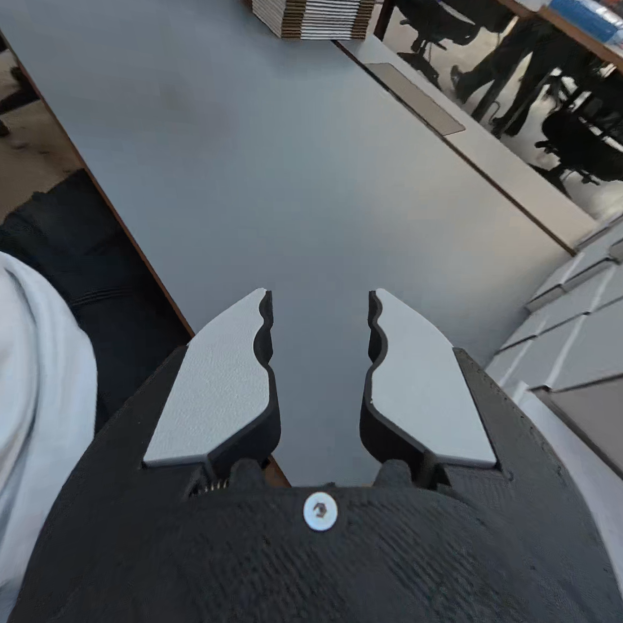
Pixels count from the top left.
farther from lens, the table at (x=236, y=150) or the white sleeve at (x=19, y=375):
the table
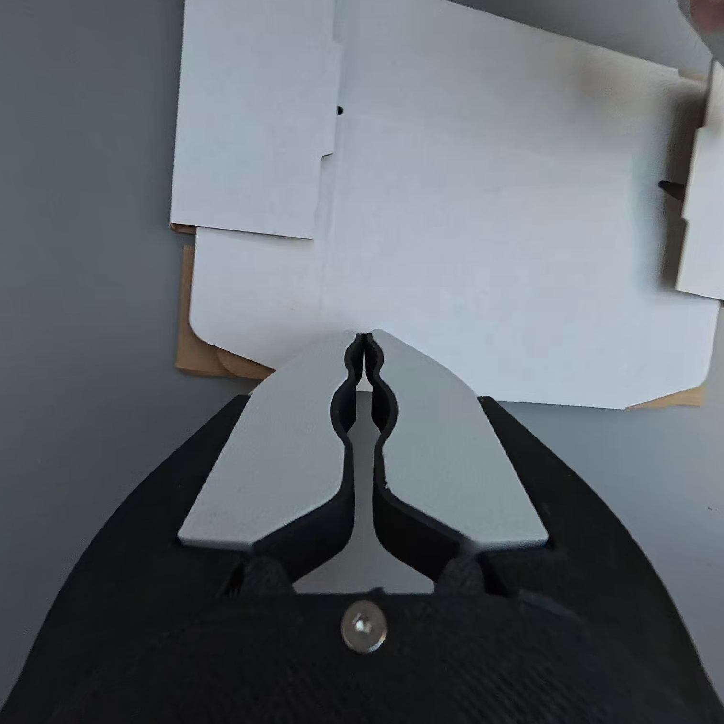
farther from lens, the grey table at (x=28, y=147) or the box at (x=491, y=196):
the box
